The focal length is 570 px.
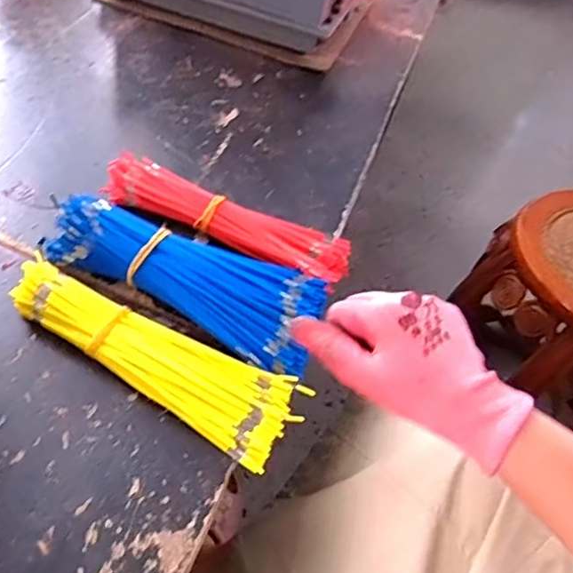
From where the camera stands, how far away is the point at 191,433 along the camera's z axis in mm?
409

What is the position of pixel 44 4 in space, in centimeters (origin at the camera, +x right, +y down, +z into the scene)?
(-33.5, -38.8, 76.3)

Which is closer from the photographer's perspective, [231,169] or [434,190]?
[231,169]

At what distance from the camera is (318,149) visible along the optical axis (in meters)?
0.658

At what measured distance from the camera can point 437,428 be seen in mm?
366

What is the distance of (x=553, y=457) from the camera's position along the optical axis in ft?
1.153

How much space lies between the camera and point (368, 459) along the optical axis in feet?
1.636

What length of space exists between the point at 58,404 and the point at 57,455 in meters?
0.042

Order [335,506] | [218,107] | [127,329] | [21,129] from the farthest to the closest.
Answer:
[218,107] > [21,129] > [335,506] > [127,329]

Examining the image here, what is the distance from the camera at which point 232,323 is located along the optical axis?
1.491ft

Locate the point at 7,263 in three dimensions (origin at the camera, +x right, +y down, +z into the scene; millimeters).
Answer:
(-246, -20, 469)

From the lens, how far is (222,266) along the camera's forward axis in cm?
47.5

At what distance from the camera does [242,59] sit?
2.453 feet

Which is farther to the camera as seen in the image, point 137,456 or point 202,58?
point 202,58

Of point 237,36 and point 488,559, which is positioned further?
point 237,36

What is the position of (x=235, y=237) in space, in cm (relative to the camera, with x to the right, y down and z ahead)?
(-4.9, -4.4, 52.5)

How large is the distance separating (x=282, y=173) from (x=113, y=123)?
0.197 m

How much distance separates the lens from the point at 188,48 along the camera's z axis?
745 millimetres

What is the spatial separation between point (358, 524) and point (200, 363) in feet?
0.601

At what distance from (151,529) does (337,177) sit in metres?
0.415

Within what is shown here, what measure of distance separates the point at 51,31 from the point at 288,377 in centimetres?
58.1

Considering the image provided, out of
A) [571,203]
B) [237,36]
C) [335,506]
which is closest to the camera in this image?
[335,506]

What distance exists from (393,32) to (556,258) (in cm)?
40.2
